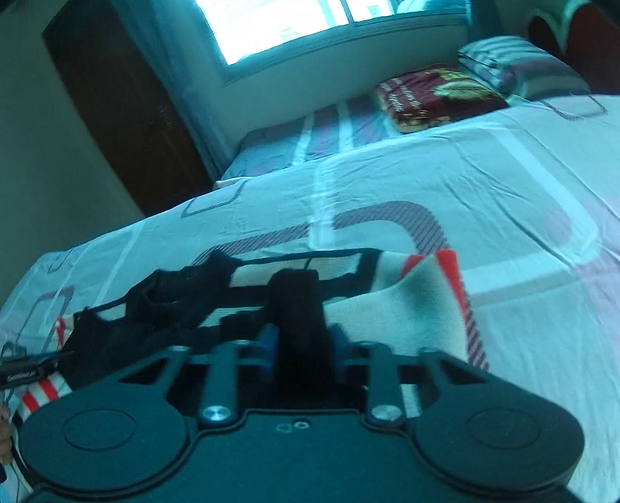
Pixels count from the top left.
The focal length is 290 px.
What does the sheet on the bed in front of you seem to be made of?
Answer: Woven fabric, perhaps cotton
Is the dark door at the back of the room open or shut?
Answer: The door looks shut.
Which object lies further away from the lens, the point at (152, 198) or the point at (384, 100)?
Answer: Looks like the point at (152, 198).
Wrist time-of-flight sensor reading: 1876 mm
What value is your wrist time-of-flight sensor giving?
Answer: My wrist time-of-flight sensor reads 1876 mm.
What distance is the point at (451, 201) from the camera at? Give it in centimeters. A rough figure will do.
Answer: The point at (451, 201) sits about 22 centimeters away.
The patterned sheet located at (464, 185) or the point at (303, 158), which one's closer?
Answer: Going with the patterned sheet located at (464, 185).
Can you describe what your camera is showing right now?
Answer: I see a bedroom with a garment in black, white and red lying on a patterned bed in front of my gripper, with pillows, a bright window and a dark door in the background.
